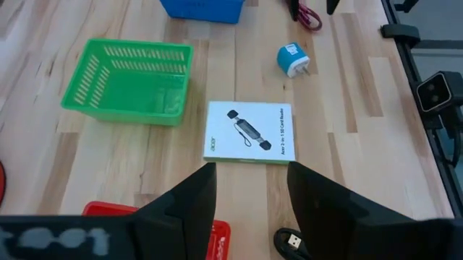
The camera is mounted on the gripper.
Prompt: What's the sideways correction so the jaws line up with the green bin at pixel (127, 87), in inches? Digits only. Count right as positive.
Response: -6.9

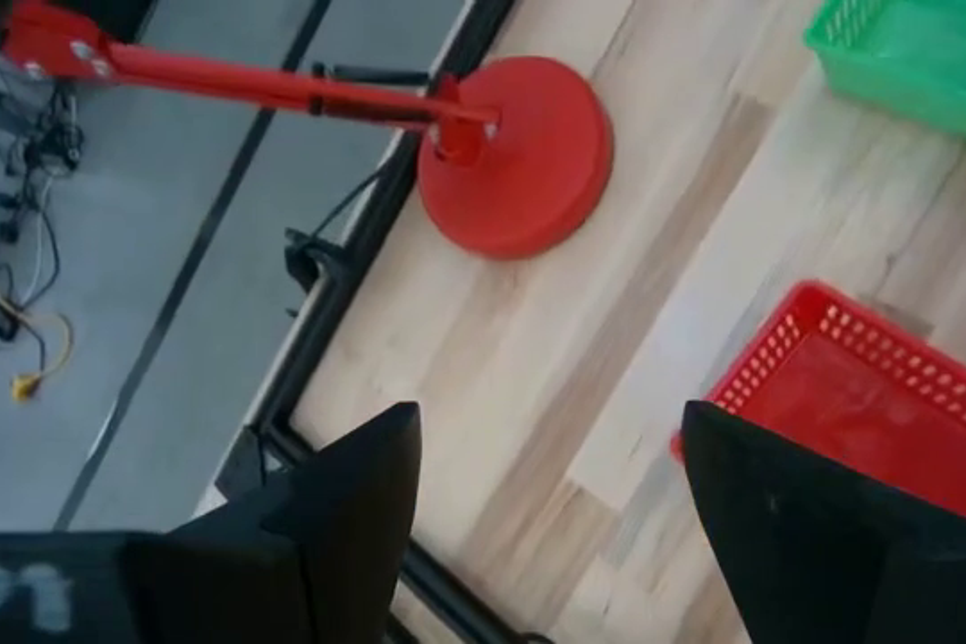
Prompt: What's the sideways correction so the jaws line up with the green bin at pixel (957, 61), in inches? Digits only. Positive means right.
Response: 9.6

